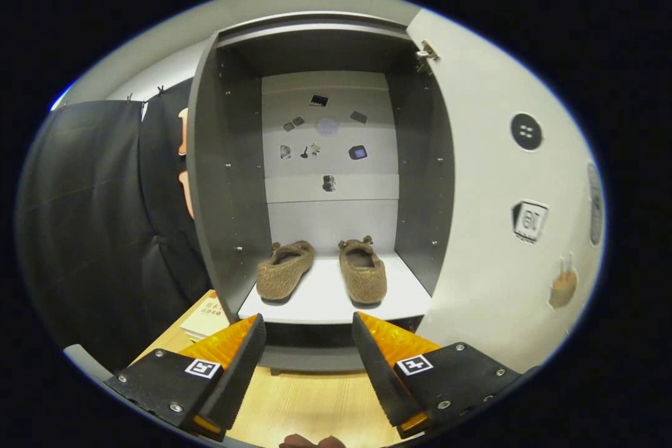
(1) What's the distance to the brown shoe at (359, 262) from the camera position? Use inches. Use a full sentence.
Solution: The distance between the lens and the brown shoe at (359, 262) is 14.4 inches.
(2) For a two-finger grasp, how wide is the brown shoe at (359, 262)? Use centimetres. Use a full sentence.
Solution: The span of the brown shoe at (359, 262) from edge to edge is 6.9 centimetres.
